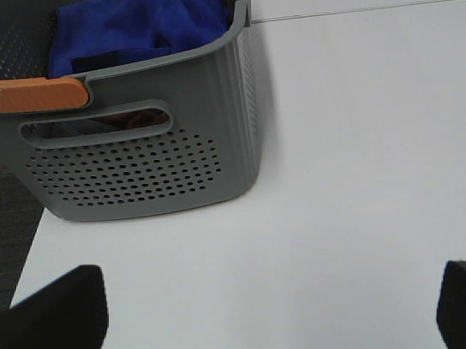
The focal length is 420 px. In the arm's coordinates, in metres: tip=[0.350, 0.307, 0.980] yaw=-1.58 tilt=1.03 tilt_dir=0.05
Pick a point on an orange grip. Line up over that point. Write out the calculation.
Orange grip: pixel (43, 94)
Spot straight below the gripper: below the image
Offset right in the image ≈ -0.167 m
Offset up in the image ≈ 0.184 m
Image right, in the arm's axes = (cos(yaw), sin(yaw)) = (cos(-1.58), sin(-1.58)) = (-0.009, -1.000)
Image up, in the arm's axes = (-sin(yaw), cos(yaw)) = (1.000, -0.009)
Move = offset right · image right + offset up · image up = -0.167 · (-0.009, -1.000) + 0.184 · (1.000, -0.009) = (0.186, 0.165) m
Goal = tip + move = (0.350, 0.307) + (0.186, 0.165) = (0.536, 0.472) m
Distance to move = √(0.186² + 0.165²) = 0.249 m
Lined up before moving (within 0.02 m)? 0.249 ≥ 0.02, so no
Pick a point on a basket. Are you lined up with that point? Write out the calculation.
Basket: pixel (146, 167)
Spot straight below the gripper: below the image
Offset right in the image ≈ -0.126 m
Offset up in the image ≈ 0.197 m
Image right, in the arm's axes = (cos(yaw), sin(yaw)) = (cos(-1.58), sin(-1.58)) = (-0.009, -1.000)
Image up, in the arm's axes = (-sin(yaw), cos(yaw)) = (1.000, -0.009)
Move = offset right · image right + offset up · image up = -0.126 · (-0.009, -1.000) + 0.197 · (1.000, -0.009) = (0.198, 0.124) m
Goal = tip + move = (0.350, 0.307) + (0.198, 0.124) = (0.548, 0.431) m
Distance to move = √(0.198² + 0.124²) = 0.234 m
Lined up (within 0.02 m)? 0.234 ≥ 0.02, so no
